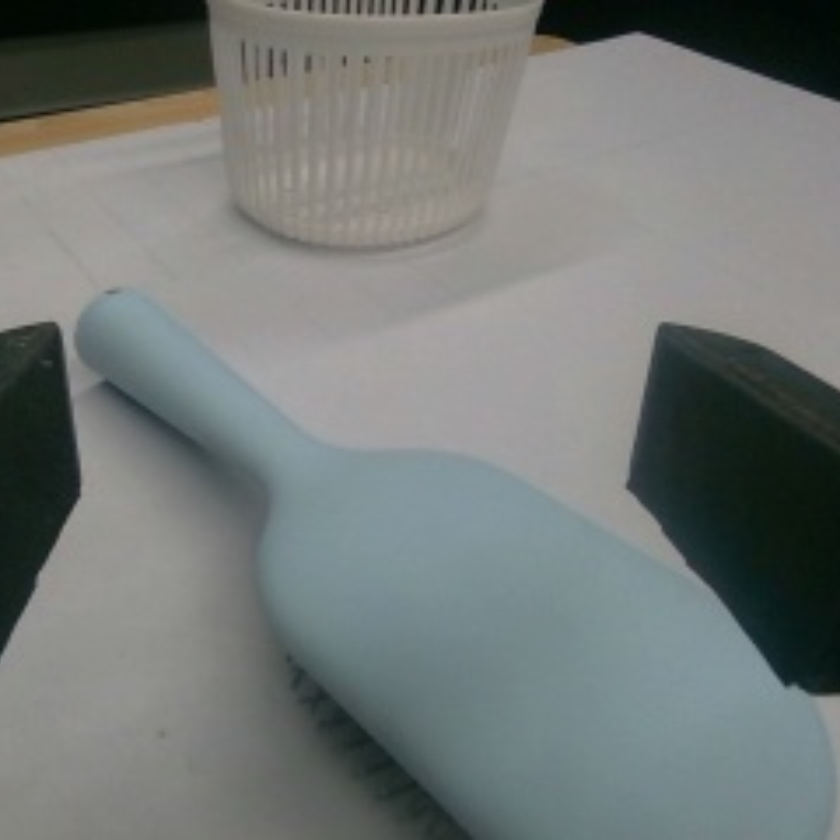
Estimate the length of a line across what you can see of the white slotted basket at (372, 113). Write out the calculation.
Physical size: about 12.2 cm
Edge pixels: (222, 124), (509, 124)
Size in pixels = 509 - 222 = 287 px
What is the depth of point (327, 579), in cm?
15.7
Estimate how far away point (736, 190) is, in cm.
40.8
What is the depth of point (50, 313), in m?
0.28
